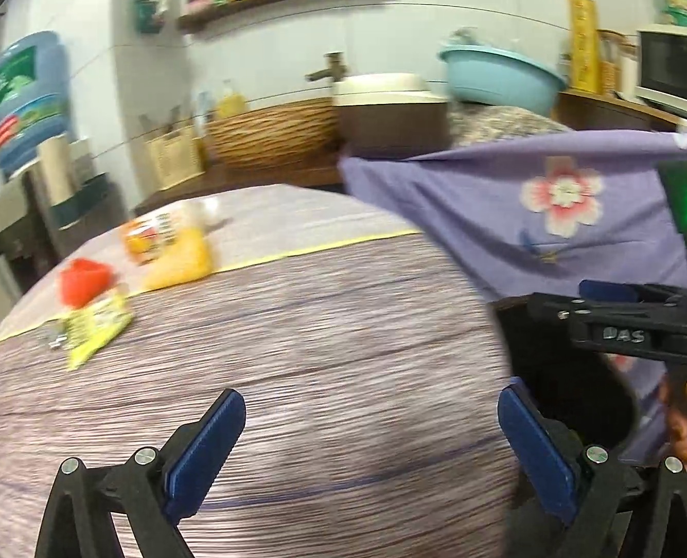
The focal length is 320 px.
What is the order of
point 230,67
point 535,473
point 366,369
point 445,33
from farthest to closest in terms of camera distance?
point 230,67
point 445,33
point 366,369
point 535,473

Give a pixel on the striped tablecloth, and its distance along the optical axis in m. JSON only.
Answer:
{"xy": [294, 356], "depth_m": 0.216}

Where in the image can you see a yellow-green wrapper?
[95, 328]

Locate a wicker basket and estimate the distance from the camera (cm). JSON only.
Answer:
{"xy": [273, 135], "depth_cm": 62.8}

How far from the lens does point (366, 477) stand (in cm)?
13.8

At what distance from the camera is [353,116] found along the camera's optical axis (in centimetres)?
56.9

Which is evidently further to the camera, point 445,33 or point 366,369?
point 445,33

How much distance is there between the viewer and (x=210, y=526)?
11.6cm

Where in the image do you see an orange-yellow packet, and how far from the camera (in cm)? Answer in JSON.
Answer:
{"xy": [175, 253], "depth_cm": 32.7}

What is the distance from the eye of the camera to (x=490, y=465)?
131 millimetres

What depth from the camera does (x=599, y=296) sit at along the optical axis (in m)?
0.198

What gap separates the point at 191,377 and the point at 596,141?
62.3cm

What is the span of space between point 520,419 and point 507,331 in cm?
45.6

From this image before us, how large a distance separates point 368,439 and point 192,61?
1.259 meters

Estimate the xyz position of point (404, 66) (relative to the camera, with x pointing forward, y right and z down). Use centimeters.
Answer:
(85.7, 18.2, -70.8)

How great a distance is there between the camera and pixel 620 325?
10.7cm

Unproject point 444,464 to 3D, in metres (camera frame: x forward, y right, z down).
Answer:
(0.137, 0.051, 0.096)

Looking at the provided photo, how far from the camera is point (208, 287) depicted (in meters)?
0.306

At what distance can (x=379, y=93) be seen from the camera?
0.522m

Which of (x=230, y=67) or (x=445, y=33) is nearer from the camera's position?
(x=445, y=33)

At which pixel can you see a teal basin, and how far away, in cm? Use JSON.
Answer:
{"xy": [499, 81], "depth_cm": 55.3}

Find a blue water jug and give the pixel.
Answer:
[26, 104]

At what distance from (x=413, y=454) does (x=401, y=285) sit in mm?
153
